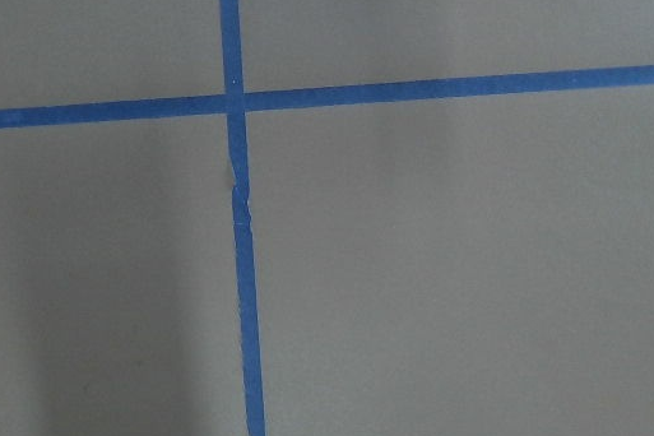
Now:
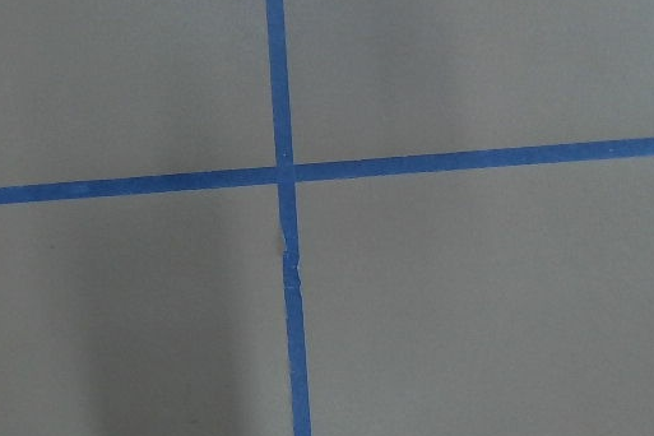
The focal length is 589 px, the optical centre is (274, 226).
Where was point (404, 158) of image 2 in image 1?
[361, 87]
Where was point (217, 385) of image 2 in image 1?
[163, 325]
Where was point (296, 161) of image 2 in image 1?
[246, 88]
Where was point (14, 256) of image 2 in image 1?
out of view
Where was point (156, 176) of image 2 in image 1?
[95, 104]
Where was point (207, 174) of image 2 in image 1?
[150, 101]
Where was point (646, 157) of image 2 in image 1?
[610, 88]
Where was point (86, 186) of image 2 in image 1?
[18, 114]
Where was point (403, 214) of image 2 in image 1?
[358, 147]
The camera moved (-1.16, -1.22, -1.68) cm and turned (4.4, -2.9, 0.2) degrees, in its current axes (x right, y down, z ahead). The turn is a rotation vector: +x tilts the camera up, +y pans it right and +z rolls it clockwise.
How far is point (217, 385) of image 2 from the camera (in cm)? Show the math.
Match in image 1: (163, 325)
Lens distortion: small
With the camera's turn undone = (163, 325) rotated by (-4.4, 2.9, -0.2) degrees = (193, 372)
Shift in x = 193 - 217 = -24 px
Pixels from centre = 193 - 274 = -81 px
Depth = (focal length × move right - pixels from centre × move ahead) / shift = (589 × (-1.16) - (-81) × (-1.68)) / (-24) = (-683.24 - 136.08) / (-24) = -819.32 / (-24) = 34.1 cm
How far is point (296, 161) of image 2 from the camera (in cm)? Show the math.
Match in image 1: (246, 88)
Lens distortion: small
With the camera's turn undone = (246, 88) rotated by (-4.4, 2.9, -0.2) degrees = (276, 135)
Shift in y = 135 - 161 = -26 px
Pixels from centre = 135 - 226 = -91 px
Depth = (focal length × move down - pixels from centre × move ahead) / shift = (589 × (-1.22) - (-91) × (-1.68)) / (-26) = (-718.58 - 152.88) / (-26) = -871.46 / (-26) = 33.5 cm
